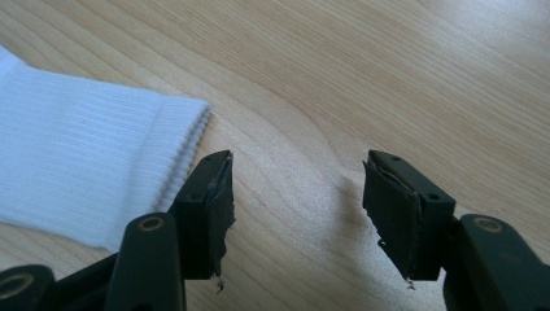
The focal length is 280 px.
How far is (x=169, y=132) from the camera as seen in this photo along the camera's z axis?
120 mm

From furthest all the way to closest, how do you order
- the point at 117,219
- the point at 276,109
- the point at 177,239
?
the point at 276,109 > the point at 117,219 > the point at 177,239

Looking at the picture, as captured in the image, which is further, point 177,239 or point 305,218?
point 305,218

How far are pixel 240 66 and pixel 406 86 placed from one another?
0.083m

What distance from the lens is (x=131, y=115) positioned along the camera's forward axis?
5.13 inches

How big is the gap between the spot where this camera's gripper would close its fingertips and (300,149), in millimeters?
18

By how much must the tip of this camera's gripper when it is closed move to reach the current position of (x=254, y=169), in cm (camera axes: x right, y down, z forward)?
(-1.8, 0.0, 1.3)

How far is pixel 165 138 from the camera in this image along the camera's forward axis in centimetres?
11.9

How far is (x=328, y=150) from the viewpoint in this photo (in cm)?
12.8

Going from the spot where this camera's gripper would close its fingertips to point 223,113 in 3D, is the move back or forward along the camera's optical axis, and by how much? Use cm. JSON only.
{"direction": "forward", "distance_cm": 2.2}

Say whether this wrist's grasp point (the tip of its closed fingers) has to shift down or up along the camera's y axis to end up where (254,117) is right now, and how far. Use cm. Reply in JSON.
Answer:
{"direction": "up", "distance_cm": 2.4}

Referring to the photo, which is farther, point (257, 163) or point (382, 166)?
point (257, 163)

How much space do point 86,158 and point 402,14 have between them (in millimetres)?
175

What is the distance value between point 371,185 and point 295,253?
44 millimetres

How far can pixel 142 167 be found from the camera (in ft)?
0.381

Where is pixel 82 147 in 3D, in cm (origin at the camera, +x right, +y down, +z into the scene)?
(-8.7, -0.4, 12.7)

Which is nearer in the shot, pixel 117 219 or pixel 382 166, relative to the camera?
pixel 382 166

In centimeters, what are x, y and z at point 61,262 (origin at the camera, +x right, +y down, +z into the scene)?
(-8.7, 4.4, 11.4)

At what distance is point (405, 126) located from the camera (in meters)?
0.131

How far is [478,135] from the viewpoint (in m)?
0.129

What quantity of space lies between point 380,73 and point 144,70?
0.119 meters

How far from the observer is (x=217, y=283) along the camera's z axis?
0.362 ft

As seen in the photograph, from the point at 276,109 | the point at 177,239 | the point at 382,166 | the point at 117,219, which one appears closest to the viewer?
the point at 177,239

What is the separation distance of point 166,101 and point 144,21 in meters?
0.059

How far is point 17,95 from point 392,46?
18.7cm

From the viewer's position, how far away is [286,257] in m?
0.113

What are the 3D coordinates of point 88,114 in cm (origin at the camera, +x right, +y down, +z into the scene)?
(-8.7, -1.9, 13.2)
